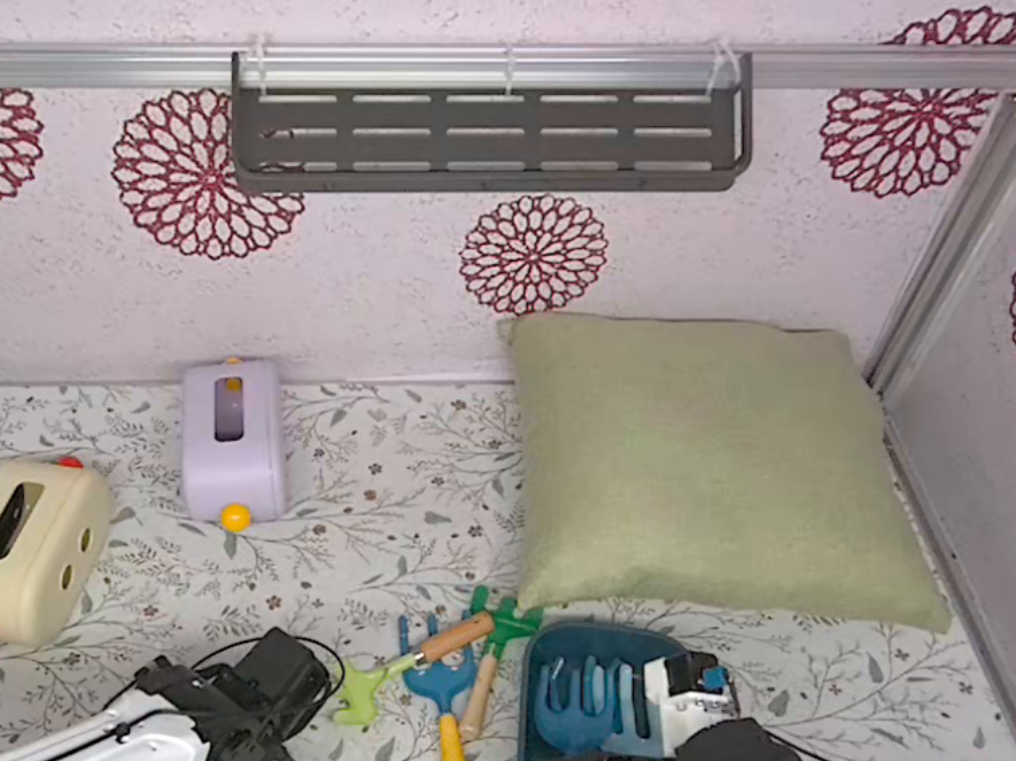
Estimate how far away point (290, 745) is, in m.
0.945
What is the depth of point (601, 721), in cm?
93.1
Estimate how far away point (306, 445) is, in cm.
118.6
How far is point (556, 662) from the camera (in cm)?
98.0
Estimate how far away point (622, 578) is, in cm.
96.0
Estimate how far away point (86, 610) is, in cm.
104.2
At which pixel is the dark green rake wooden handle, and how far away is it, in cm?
(510, 623), 101.8 cm
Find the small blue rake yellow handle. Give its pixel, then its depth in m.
(447, 681), 0.982 m
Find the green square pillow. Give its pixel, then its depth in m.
(689, 465), 0.996 m
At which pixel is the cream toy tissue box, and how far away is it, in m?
(22, 545), 0.965 m
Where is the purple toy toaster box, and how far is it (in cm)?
(233, 456), 105.0 cm
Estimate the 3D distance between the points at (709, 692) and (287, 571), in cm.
49.3
